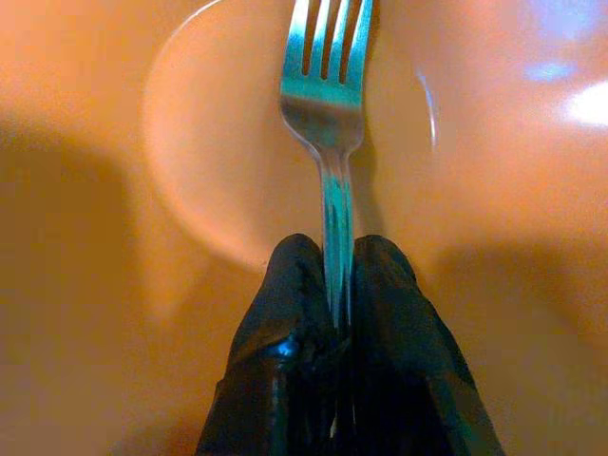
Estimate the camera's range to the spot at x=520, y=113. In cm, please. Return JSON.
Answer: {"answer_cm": 11.0}
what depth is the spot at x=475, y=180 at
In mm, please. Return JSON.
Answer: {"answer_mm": 112}
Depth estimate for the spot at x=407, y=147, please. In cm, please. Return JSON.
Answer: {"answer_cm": 11.3}
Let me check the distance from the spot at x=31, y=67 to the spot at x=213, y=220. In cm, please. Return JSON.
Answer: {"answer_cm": 5.9}
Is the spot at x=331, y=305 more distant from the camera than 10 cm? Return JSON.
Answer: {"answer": false}
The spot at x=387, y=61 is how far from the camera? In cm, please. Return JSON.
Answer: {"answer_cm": 11.5}
